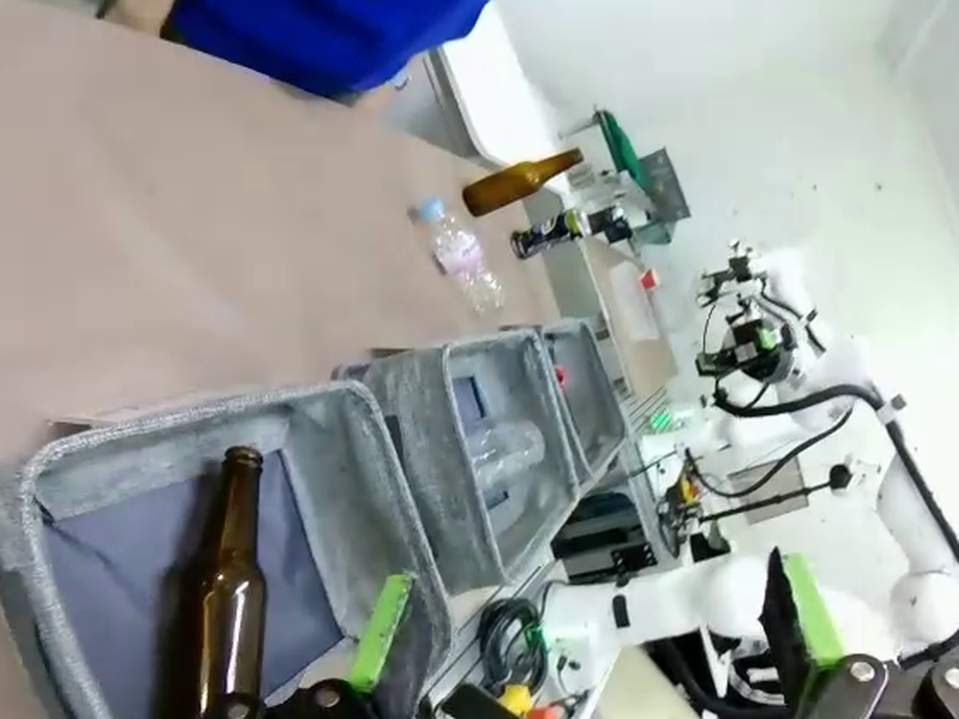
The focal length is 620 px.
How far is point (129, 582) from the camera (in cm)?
31.0
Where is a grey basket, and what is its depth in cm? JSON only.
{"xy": [498, 374], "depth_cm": 77.0}
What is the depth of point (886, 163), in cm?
283.0
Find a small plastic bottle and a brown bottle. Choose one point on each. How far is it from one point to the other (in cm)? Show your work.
Small plastic bottle: pixel (457, 247), depth ≈ 76.3 cm
Brown bottle: pixel (510, 186), depth ≈ 91.0 cm
Difference across the image ≈ 15.7 cm
Depth difference = 91.0 − 76.3 = 14.7 cm
Total distance = √(difference across the image² + depth difference²) = √(15.7² + 14.7²) = 21.5 cm
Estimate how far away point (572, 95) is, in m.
3.174
